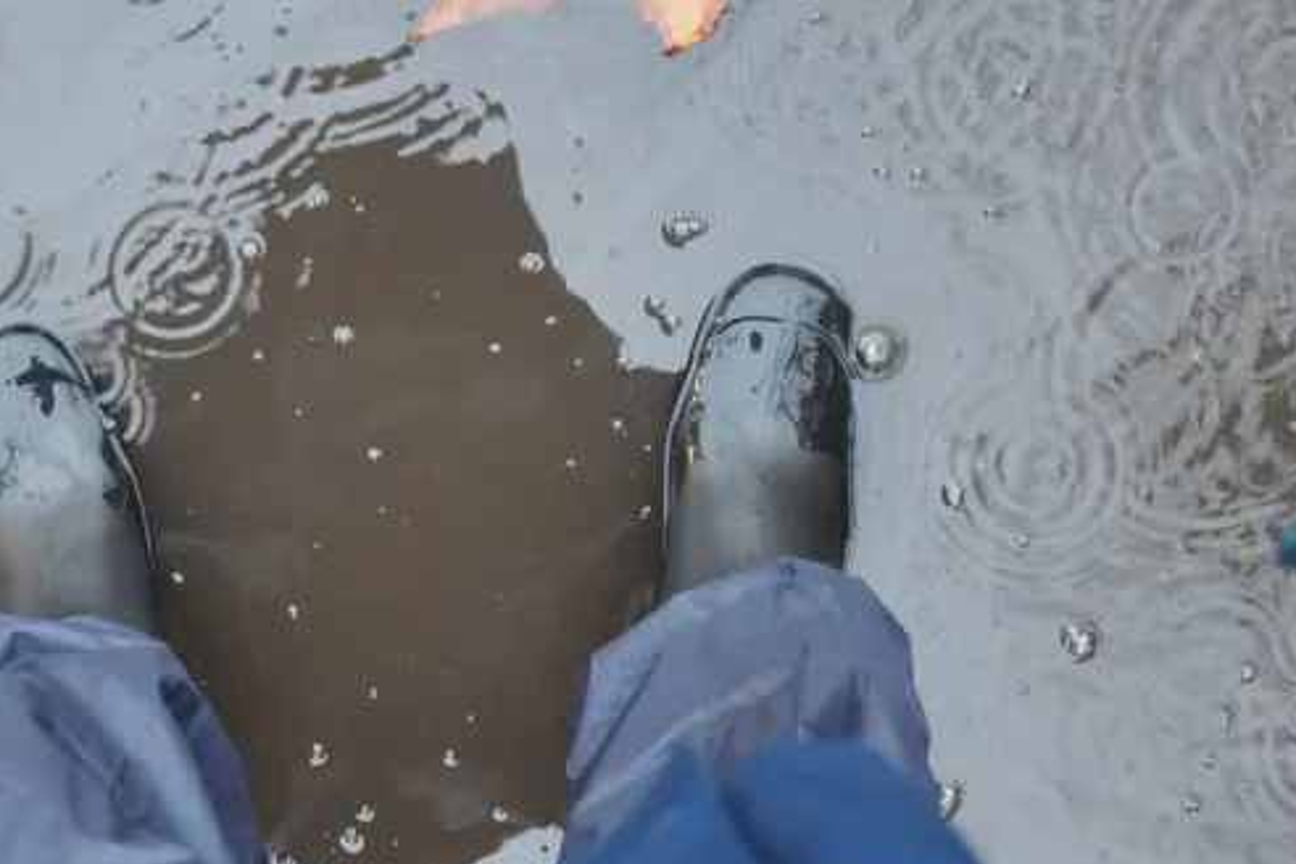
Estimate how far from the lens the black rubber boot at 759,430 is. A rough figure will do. 1123 millimetres
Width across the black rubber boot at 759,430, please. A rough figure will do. 99 millimetres
